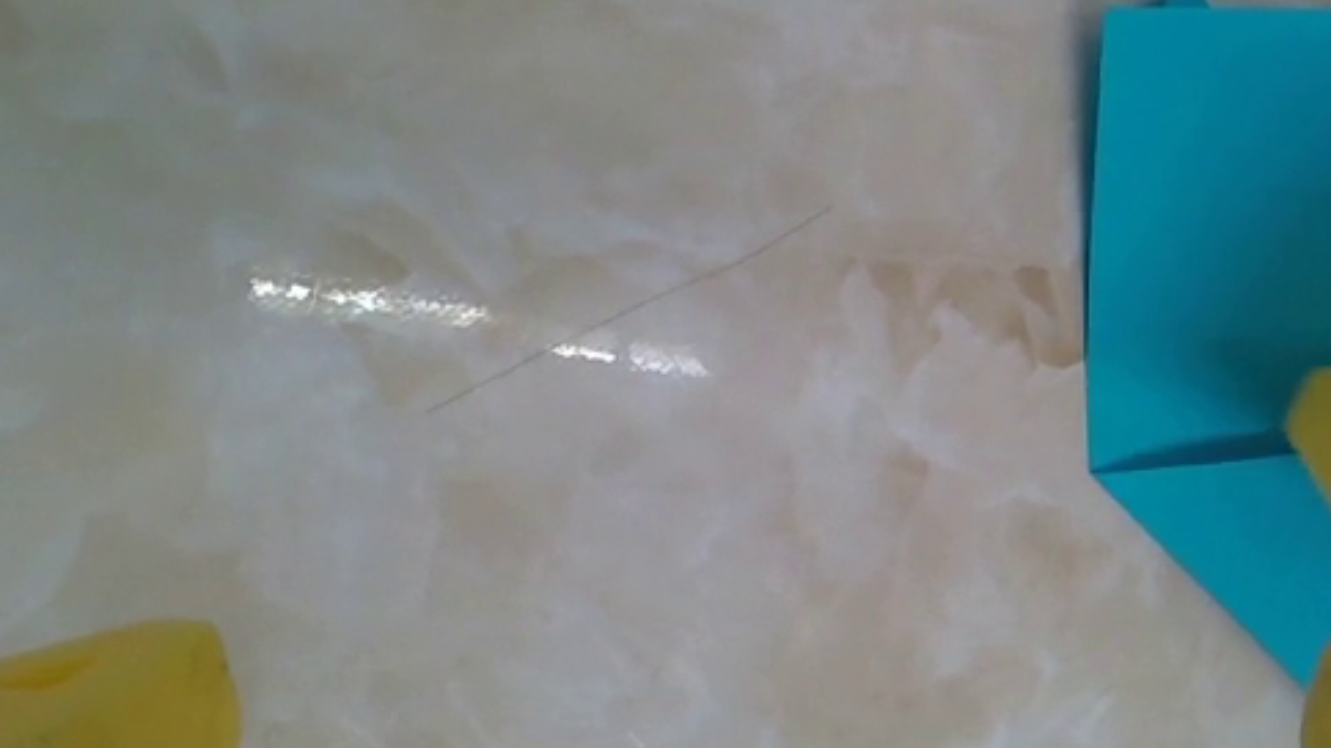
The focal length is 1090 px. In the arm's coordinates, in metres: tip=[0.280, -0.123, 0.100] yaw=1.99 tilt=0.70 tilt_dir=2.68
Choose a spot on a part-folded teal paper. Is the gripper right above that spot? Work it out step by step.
Part-folded teal paper: pixel (1271, 141)
Going straight down, the gripper lands at: (464, 492)
Gap right in the image ≈ 0.162 m
Gap up in the image ≈ 0.062 m
Image right, in the arm's axes = (cos(yaw), sin(yaw)) = (cos(1.99), sin(1.99)) = (-0.407, 0.913)
Image up, in the arm's axes = (-sin(yaw), cos(yaw)) = (-0.913, -0.407)
Move = gap right × image right + gap up × image up = 0.162 × (-0.407, 0.913) + 0.062 × (-0.913, -0.407) = (-0.123, 0.123) m
Target = tip + move = (0.280, -0.123) + (-0.123, 0.123) = (0.157, 0.000) m
Length of the move = √((-0.123)² + 0.123²) = 0.174 m
Lined up (within 0.02 m)? 0.174 ≥ 0.02, so no
